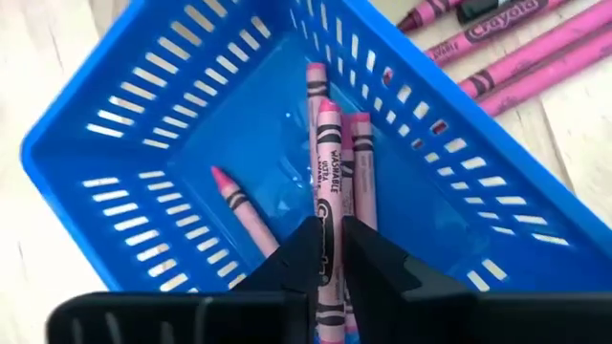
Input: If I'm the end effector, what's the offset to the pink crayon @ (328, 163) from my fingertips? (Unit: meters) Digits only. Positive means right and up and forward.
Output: -0.003, +0.023, +0.002
